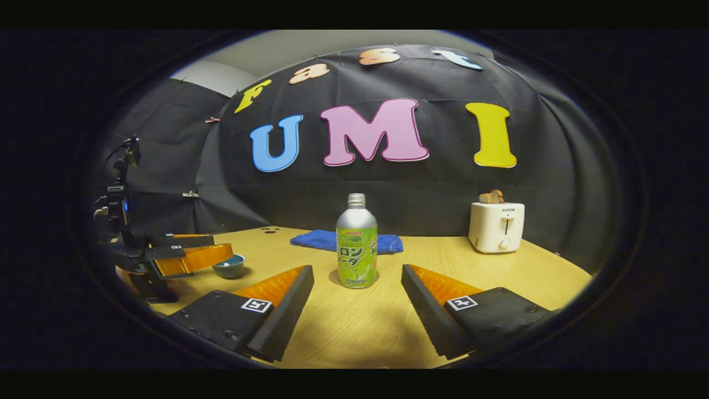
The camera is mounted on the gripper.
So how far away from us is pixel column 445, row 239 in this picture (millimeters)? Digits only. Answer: 551
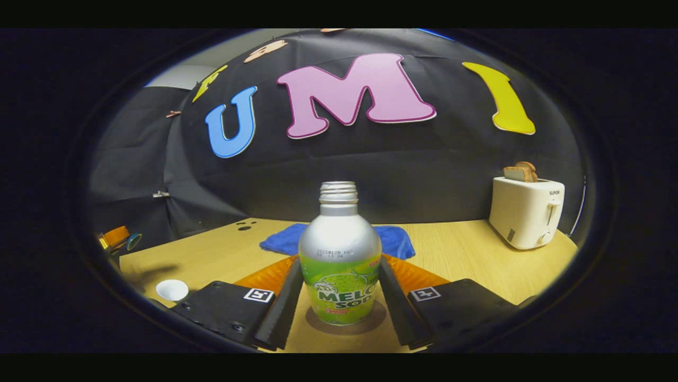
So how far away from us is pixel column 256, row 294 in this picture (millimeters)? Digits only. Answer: 67
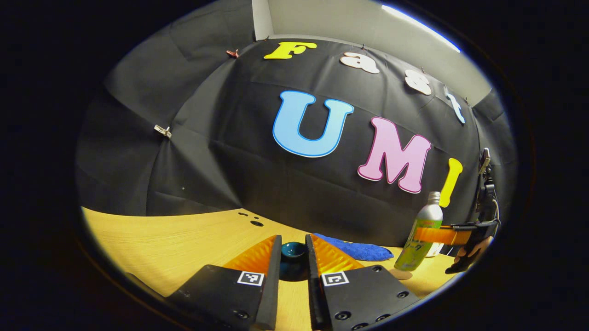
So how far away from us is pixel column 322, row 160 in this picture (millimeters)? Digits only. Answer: 572
